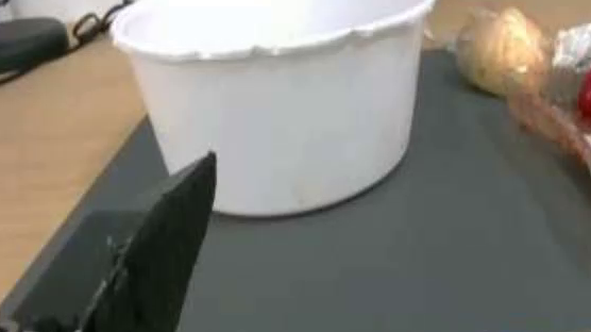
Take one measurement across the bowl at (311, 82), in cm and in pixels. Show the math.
Physical size ≈ 18.5 cm
Edges: (149, 118), (420, 58)
Apparent size = √((420 - 149)² + (118 - 58)²) = 278 px
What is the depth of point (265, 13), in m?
0.483
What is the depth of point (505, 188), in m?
0.358
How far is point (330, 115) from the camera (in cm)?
32.0
